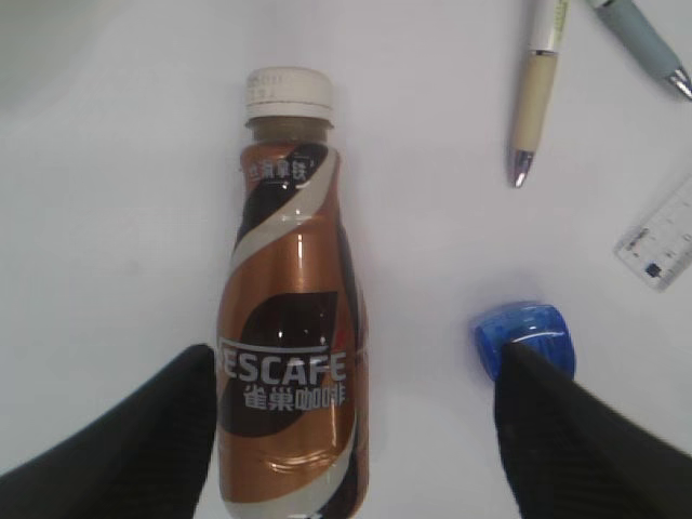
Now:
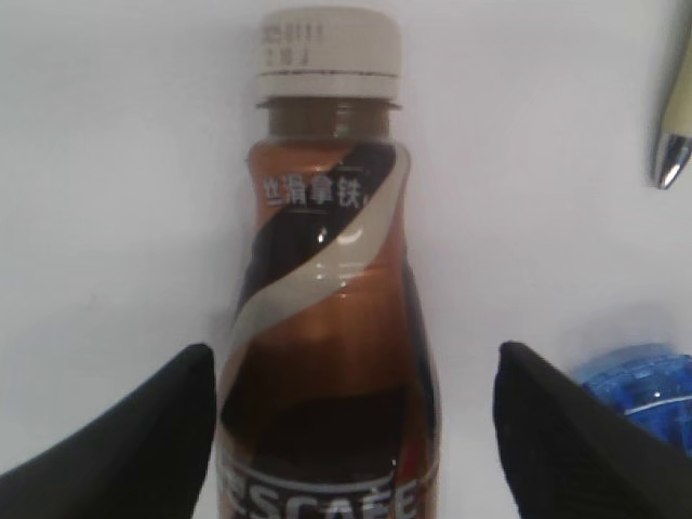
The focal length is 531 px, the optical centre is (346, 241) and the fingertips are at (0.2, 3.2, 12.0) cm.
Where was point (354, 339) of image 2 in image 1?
[304, 259]
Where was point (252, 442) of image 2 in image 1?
[240, 326]
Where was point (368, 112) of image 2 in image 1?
[311, 126]
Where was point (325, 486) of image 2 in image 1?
[286, 348]
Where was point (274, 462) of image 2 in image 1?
[253, 335]
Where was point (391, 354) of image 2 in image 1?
[328, 270]
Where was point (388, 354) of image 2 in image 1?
[326, 270]
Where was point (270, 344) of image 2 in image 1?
[253, 264]
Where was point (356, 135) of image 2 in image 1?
[304, 139]
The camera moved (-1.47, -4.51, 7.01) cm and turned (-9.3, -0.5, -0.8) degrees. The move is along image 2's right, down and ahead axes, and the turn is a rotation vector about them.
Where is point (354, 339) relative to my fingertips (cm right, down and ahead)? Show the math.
In image 1: (304, 259)
Lens distortion: small
Corrected for the turn = (304, 259) rotated by (9.3, 0.5, 0.8) degrees = (309, 172)
Shift in y = 172 - 339 = -167 px
Pixels from centre = 172 - 241 = -69 px
Depth = (focal length · move down - pixels from centre · move ahead) / shift = (531 · (-4.51) - (-69) · 7.01) / (-167) = (-2394.81 - (-483.69)) / (-167) = -1911.12 / (-167) = 11.4 cm
Right of the camera = (x - centre x) · depth / focal length = (354 - 346) · 11.4 / 531 = 0.2 cm
Down from the camera = (y - centre y) · depth / focal length = (339 - 241) · 11.4 / 531 = 2.1 cm
From the fingertips = (right, down, depth) - fingertips = (0.2, 2.1, 11.4) - (0.2, 3.2, 12.0) = (0.0, -1.1, -0.6) cm
Between the fingers? maybe
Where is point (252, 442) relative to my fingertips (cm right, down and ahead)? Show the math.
In image 1: (240, 326)
Lens distortion: small
Corrected for the turn = (240, 326) rotated by (9.3, 0.5, 0.8) degrees = (246, 238)
Shift in y = 238 - 442 = -204 px
Pixels from centre = 238 - 241 = -3 px
Depth = (focal length · move down - pixels from centre · move ahead) / shift = (531 · (-4.51) - (-3) · 7.01) / (-204) = (-2394.81 - (-21.03)) / (-204) = -2373.78 / (-204) = 11.6 cm
Right of the camera = (x - centre x) · depth / focal length = (252 - 346) · 11.6 / 531 = -2.1 cm
Down from the camera = (y - centre y) · depth / focal length = (442 - 241) · 11.6 / 531 = 4.4 cm
From the fingertips = (right, down, depth) - fingertips = (-2.1, 4.4, 11.6) - (0.2, 3.2, 12.0) = (-2.3, 1.2, -0.4) cm
Between the fingers? maybe
